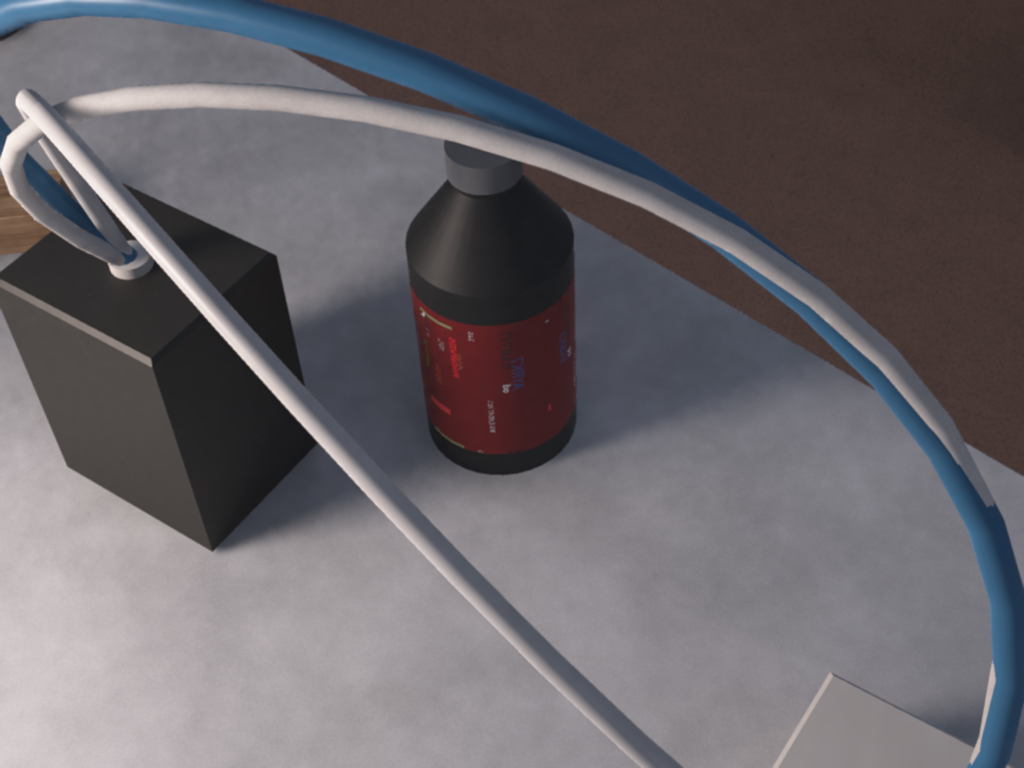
[request] Is the point at x=530, y=344 further away from the camera than the point at x=697, y=95?
[reply] nope
[request] From where the camera stands, is the point at x=50, y=122 or the bottle at x=494, y=315 closer?
[reply] the point at x=50, y=122
[request] Find the distance between the point at x=50, y=122 and the bottle at x=494, y=315. In centimeters, please.
[reply] 21.1 centimeters
[request] The point at x=410, y=229 — depth? In centimeters, please.
[reply] 60.5 centimeters
